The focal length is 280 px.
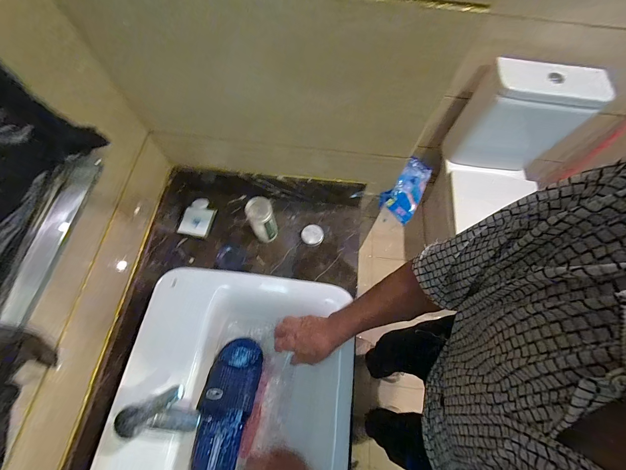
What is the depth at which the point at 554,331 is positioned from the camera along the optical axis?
0.759ft

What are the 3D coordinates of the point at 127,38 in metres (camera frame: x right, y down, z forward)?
(-0.296, -0.314, 0.447)

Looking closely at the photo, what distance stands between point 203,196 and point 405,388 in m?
1.181

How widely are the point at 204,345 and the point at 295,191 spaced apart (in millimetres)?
449

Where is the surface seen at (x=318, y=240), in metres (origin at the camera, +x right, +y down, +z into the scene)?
(0.016, 0.016, 0.779)

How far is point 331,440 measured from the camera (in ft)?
1.885

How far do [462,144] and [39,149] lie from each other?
1421 mm

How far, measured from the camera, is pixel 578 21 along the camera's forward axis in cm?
88.8

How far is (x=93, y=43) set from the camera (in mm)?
459

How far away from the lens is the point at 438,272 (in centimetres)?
41.0

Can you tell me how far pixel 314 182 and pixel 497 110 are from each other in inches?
34.54

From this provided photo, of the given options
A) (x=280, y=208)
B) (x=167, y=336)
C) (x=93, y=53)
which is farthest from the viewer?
(x=280, y=208)

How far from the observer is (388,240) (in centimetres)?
151.0

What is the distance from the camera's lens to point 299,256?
2.515ft

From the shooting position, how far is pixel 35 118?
12.87 inches

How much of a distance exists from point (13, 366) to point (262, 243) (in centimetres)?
51.1

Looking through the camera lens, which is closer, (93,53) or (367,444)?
(93,53)

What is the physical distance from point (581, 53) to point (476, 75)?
337 millimetres

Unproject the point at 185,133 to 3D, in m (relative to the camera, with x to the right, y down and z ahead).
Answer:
(-0.288, -0.229, 0.631)

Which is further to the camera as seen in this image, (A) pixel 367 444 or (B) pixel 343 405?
(A) pixel 367 444

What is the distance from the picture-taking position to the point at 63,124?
35.0 centimetres

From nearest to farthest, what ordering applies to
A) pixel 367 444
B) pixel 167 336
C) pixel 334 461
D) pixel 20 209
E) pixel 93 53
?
pixel 20 209 → pixel 93 53 → pixel 334 461 → pixel 167 336 → pixel 367 444
